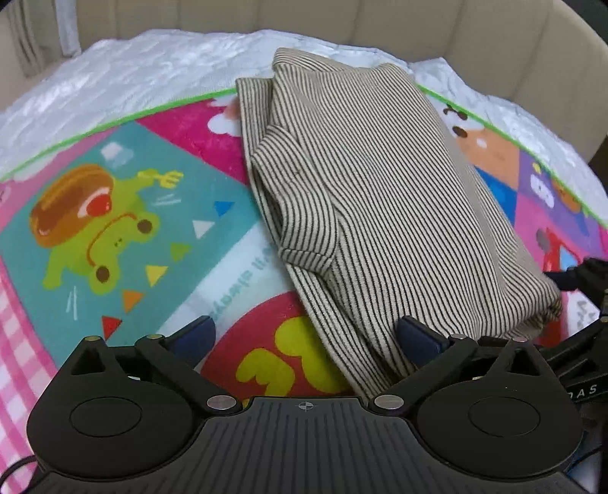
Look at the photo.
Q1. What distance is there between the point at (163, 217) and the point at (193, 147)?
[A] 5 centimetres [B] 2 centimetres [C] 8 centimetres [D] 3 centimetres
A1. C

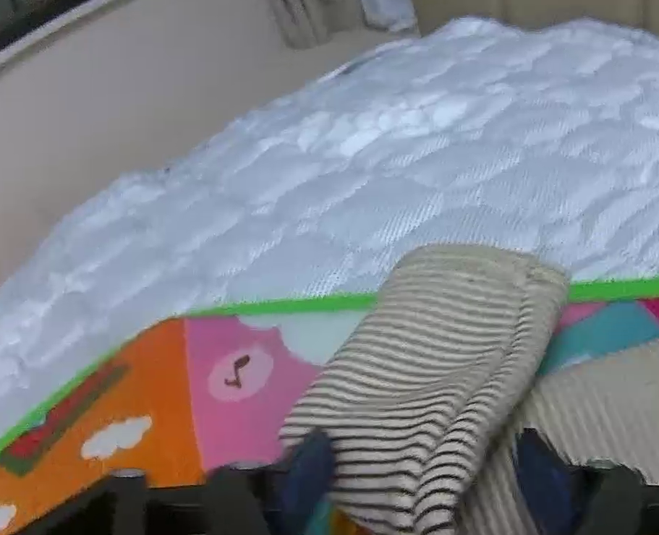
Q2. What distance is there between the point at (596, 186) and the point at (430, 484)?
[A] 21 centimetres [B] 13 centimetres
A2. A

